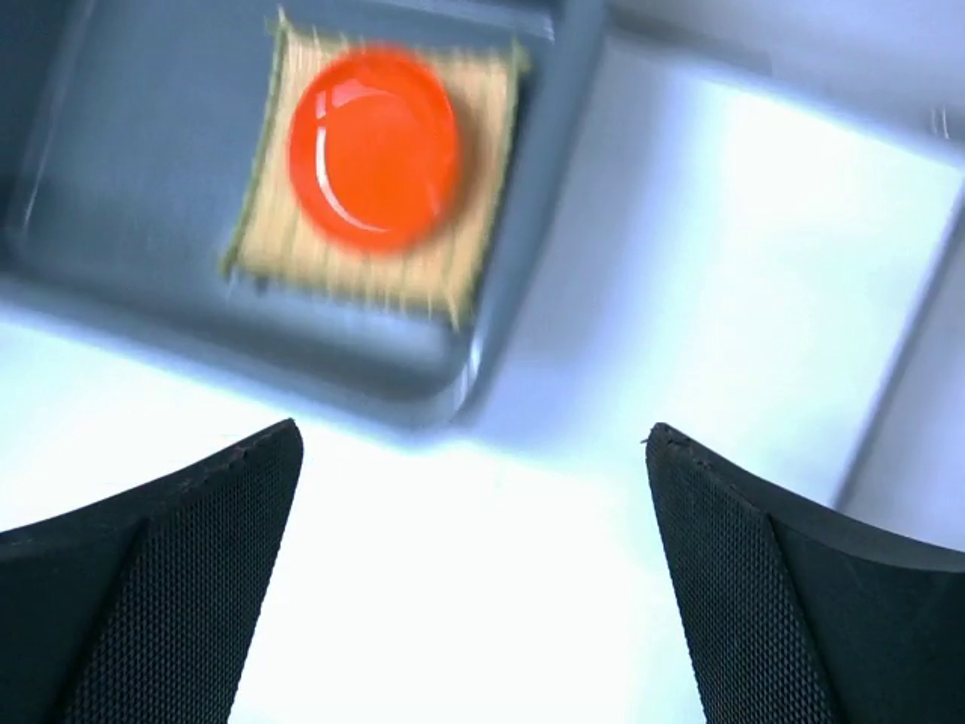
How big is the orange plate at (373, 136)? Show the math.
Physical span ≈ 15.7 cm
Edges: (374, 49), (374, 251)
Span in pixels = 251 - 49 = 202 px
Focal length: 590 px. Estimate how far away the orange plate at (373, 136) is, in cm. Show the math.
Distance = focal length · physical span / span in pixels = 590 · 15.7 / 202 = 45.9 cm
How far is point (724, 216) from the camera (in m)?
0.45
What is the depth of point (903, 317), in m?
0.43
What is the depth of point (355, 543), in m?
0.48
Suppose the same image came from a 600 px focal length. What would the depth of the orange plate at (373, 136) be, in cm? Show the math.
Distance = focal length · physical span / span in pixels = 600 · 15.7 / 202 = 46.6 cm
